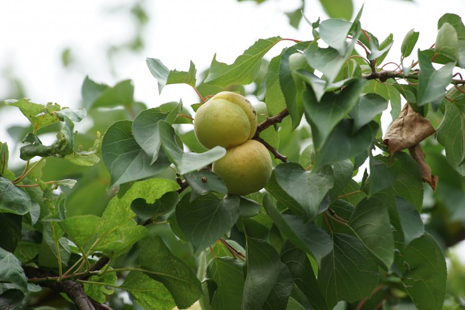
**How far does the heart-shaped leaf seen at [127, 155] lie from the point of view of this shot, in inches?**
20.2

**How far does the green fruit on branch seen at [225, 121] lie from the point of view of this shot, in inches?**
21.0

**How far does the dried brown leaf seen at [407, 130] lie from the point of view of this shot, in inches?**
21.6

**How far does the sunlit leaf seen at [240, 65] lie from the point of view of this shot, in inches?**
23.6

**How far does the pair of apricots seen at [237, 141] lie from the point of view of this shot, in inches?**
21.2

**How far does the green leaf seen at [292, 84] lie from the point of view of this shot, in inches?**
20.0

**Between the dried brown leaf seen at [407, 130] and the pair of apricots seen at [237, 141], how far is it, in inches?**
4.7

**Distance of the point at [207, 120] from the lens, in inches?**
21.1

